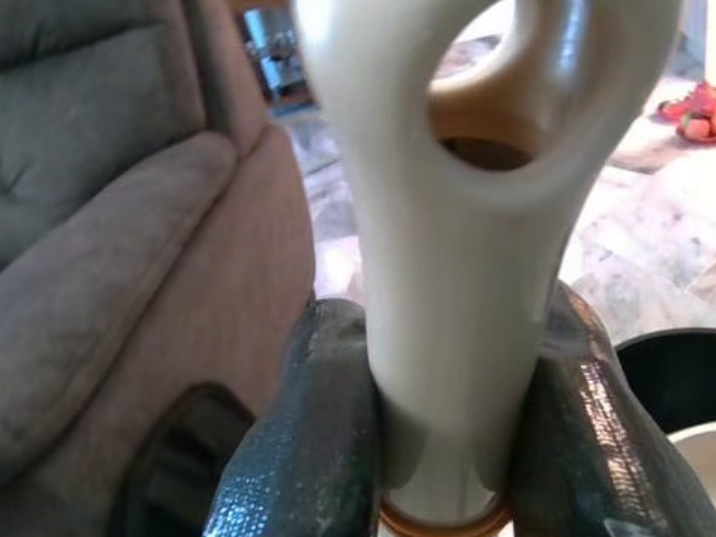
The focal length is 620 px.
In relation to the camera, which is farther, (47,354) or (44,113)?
(44,113)

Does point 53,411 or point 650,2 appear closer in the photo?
point 650,2

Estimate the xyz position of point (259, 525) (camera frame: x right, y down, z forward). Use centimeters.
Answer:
(-0.9, 2.3, 5.5)

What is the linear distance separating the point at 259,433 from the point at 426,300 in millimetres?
23

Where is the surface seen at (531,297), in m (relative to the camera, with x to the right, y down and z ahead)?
(0.018, 0.003, 0.063)

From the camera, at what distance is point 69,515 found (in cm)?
62.9

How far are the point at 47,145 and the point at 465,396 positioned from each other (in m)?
1.085

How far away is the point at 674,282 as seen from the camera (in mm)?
1220

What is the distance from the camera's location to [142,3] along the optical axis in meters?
0.967

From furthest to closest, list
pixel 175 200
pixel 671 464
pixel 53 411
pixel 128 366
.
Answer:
1. pixel 175 200
2. pixel 128 366
3. pixel 53 411
4. pixel 671 464

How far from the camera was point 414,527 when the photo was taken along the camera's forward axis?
0.288 ft

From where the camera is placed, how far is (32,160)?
102.2cm

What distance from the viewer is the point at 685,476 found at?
5.8 cm

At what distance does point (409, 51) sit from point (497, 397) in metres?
0.039

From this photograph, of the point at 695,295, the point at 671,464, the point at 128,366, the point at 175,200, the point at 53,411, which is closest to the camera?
the point at 671,464

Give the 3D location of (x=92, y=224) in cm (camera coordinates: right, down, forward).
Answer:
(-36.3, -5.9, 86.2)

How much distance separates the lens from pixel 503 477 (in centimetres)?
8.3

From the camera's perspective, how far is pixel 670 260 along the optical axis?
4.197 feet

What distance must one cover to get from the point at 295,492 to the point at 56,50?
109.4cm

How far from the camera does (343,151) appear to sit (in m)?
0.065

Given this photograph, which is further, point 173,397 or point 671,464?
point 173,397

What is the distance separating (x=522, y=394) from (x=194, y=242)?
2.852 feet

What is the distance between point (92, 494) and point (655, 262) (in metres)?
1.149
